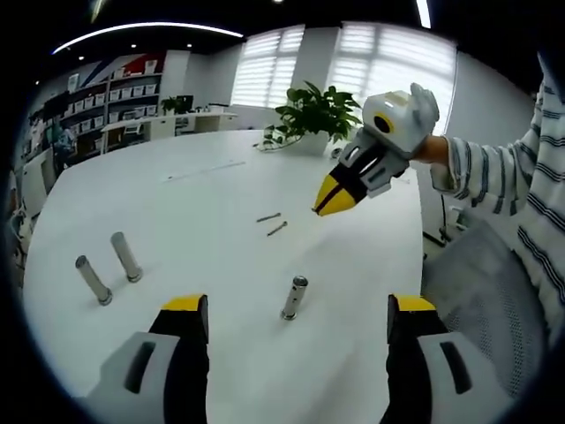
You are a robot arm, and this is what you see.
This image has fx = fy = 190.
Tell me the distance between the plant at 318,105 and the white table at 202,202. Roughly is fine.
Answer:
about 68 centimetres
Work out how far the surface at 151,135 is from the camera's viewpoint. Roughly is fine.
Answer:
about 192 centimetres
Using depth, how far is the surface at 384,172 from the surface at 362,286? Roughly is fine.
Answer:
about 16 centimetres
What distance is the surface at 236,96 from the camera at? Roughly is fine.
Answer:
about 334 centimetres
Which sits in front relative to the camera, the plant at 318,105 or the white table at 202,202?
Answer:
the white table
